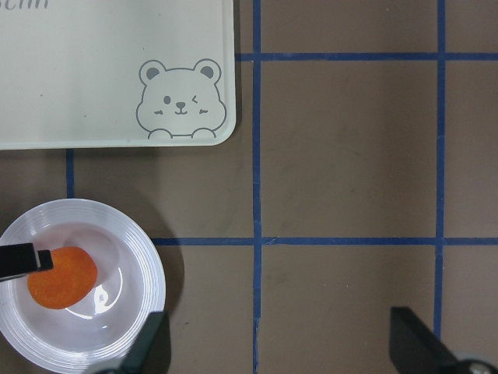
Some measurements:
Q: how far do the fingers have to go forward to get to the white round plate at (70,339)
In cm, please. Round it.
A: 29cm
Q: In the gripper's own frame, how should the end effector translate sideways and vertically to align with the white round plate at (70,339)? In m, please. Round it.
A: Left 0.25m / down 0.17m
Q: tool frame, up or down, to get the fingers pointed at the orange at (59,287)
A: Down
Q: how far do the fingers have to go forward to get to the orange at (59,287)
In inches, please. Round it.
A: 10in
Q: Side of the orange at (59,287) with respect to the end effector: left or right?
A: Left
